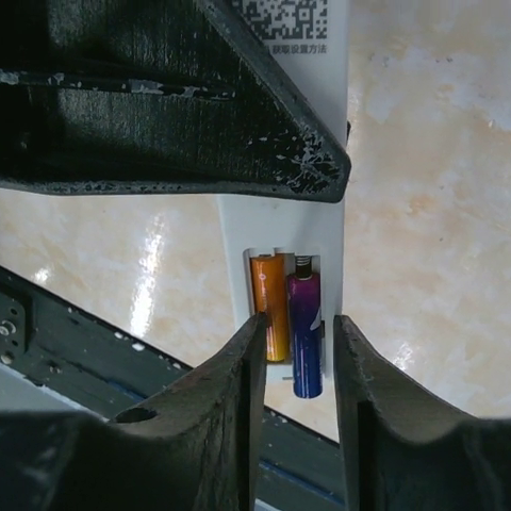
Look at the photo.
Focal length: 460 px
How far to the left or right of where the gripper is pointing is the orange-brown battery at (x=266, y=265)? Answer in cm. Answer: left: 0.9
How far must I push the gripper forward so the fingertips line up with the orange-brown battery at (x=266, y=265)? Answer in cm. Answer: 0.6
Report fingertip-to-dark purple battery at (x=303, y=282) range. Answer in cm. Answer: 1.6
